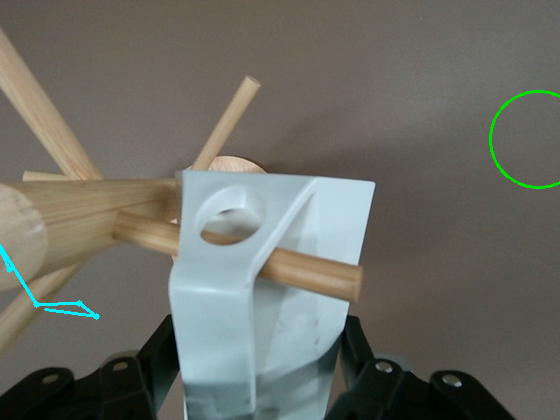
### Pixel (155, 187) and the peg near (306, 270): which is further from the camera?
pixel (155, 187)

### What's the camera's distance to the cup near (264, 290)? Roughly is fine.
12 centimeters

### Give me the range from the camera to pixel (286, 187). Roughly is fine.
11 centimeters

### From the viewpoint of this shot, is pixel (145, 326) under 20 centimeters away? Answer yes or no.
no

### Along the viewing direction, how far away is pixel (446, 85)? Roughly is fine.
35 centimeters

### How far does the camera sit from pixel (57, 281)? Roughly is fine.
13 centimeters

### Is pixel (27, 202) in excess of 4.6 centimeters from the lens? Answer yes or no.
yes

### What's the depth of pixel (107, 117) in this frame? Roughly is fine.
35 centimeters

